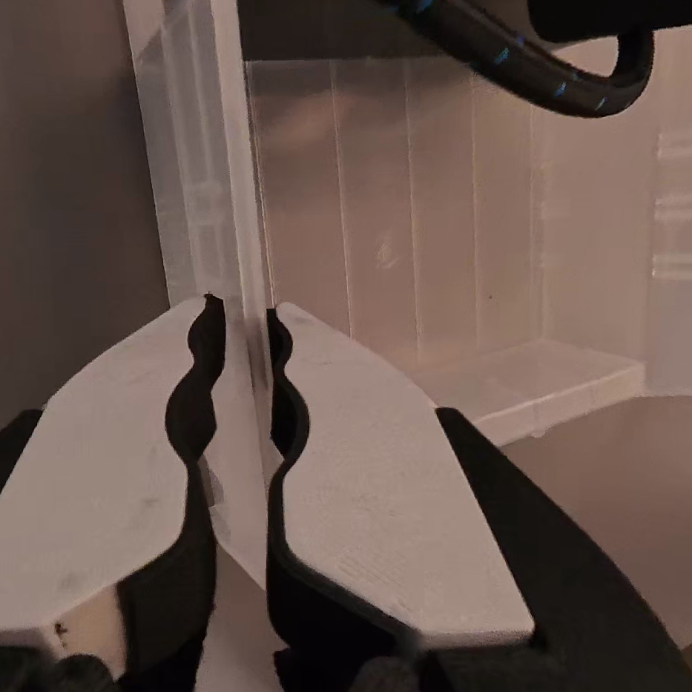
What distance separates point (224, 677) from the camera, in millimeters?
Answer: Estimated at 247mm.
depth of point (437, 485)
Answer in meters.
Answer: About 0.084m.
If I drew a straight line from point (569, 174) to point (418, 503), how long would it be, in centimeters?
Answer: roughly 25.2cm
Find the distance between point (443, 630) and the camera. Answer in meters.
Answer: 0.066m.
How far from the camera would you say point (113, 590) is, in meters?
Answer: It's 0.064m away.
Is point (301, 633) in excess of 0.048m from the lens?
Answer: Yes.
